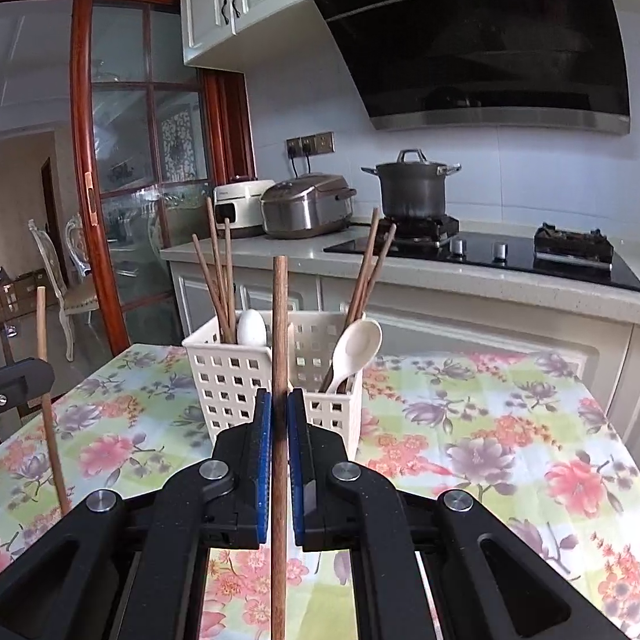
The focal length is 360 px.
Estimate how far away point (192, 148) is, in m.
1.61
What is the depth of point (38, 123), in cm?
345.5
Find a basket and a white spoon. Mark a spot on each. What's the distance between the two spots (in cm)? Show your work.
Basket: at (228, 373), depth ~ 30.5 cm
White spoon: at (361, 342), depth ~ 29.4 cm
Offset across the image ~ 11.5 cm
Depth offset = 30.5 - 29.4 = 1.1 cm
Total distance = sqrt(offset across the image**2 + depth offset**2) = sqrt(11.5**2 + 1.1**2) = 11.6 cm
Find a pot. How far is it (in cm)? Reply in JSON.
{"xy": [412, 185], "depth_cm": 86.3}
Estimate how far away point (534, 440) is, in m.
0.31
